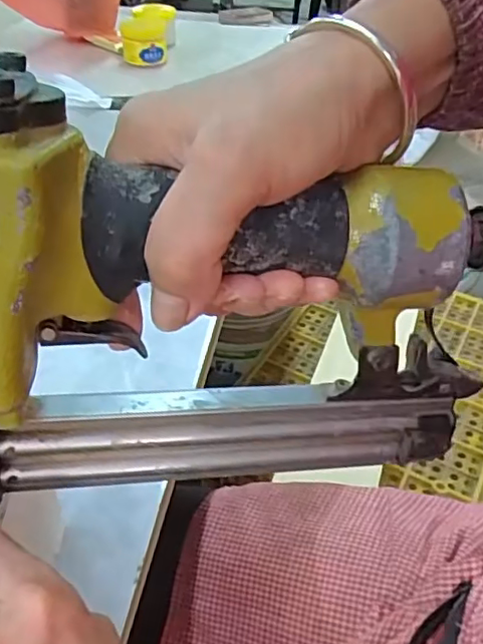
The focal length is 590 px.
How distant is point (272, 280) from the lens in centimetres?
19.5

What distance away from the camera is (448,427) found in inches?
10.46

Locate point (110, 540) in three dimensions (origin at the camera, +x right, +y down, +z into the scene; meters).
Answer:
(-0.078, 0.129, 0.355)

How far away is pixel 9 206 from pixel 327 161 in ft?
0.304

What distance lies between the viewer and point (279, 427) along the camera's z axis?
0.248m

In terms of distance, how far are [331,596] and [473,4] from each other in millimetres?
380

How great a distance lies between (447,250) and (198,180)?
0.087 m

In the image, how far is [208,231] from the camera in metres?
0.165

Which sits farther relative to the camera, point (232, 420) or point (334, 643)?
point (334, 643)

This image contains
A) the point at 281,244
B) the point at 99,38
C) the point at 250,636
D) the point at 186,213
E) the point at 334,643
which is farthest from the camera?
the point at 99,38

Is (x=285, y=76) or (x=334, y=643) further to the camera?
(x=334, y=643)

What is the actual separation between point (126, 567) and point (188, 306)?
23.0cm

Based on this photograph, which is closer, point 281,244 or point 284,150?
point 284,150

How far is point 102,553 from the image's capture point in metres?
0.352

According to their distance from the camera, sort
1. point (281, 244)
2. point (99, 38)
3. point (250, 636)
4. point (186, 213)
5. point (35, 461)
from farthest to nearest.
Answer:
point (99, 38), point (250, 636), point (35, 461), point (281, 244), point (186, 213)

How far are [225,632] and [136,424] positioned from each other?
30.0cm

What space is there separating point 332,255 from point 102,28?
1037 mm

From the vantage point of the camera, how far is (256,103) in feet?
0.541

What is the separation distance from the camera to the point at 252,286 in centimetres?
19.3

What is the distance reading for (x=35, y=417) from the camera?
0.222 meters

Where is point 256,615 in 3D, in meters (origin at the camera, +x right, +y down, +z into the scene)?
(0.011, 0.220, 0.456)

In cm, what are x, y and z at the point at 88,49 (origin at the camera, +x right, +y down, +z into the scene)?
(-27.7, -49.6, 104.4)

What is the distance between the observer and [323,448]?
0.853 ft
